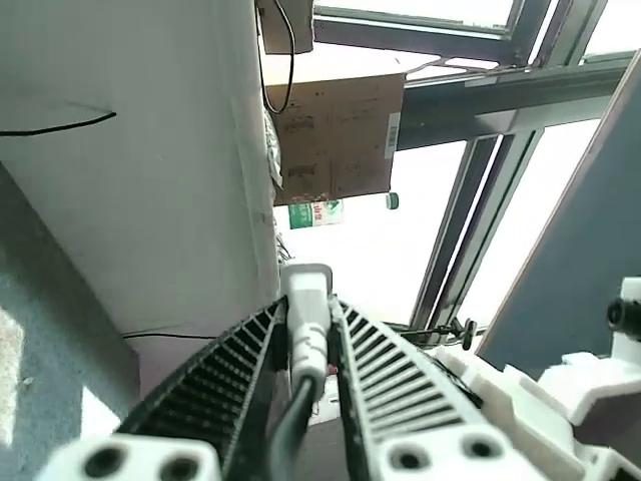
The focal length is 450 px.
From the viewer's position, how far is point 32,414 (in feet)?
1.45

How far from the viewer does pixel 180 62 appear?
1.431 ft

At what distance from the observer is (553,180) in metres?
1.53

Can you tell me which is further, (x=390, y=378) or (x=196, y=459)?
(x=390, y=378)

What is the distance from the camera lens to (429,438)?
75mm

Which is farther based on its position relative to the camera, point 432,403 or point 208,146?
point 208,146

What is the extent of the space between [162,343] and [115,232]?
292 millimetres

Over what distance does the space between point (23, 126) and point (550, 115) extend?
1092mm

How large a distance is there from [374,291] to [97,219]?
147.6 centimetres

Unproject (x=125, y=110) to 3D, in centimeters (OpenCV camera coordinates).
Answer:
(-19.4, -13.1, 45.5)

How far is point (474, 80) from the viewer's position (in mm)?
997

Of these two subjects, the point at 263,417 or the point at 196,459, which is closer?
the point at 196,459

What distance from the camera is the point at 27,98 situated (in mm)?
414

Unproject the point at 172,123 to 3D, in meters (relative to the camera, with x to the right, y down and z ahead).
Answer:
(-0.157, -0.126, 0.484)

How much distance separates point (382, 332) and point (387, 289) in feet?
6.10

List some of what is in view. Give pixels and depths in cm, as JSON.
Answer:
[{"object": "white two-prong plug", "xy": [301, 277], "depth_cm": 12.8}]

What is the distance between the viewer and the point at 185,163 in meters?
0.53

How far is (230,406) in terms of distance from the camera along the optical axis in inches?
3.49
